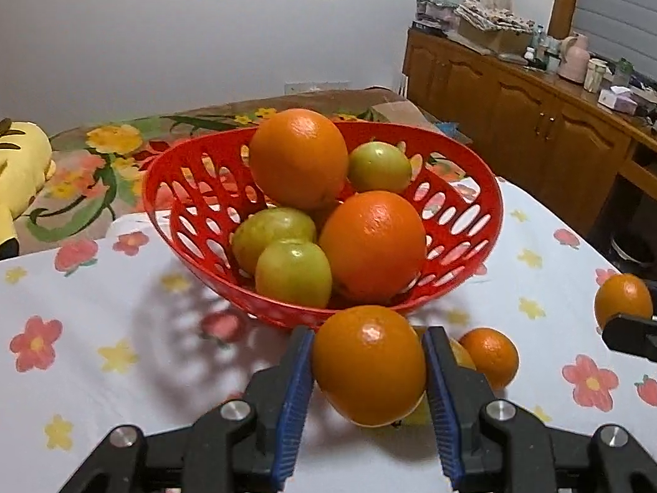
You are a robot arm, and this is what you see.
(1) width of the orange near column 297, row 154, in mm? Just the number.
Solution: 78
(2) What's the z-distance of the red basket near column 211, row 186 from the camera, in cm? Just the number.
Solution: 28.9
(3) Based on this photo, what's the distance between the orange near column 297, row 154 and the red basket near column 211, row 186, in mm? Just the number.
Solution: 81
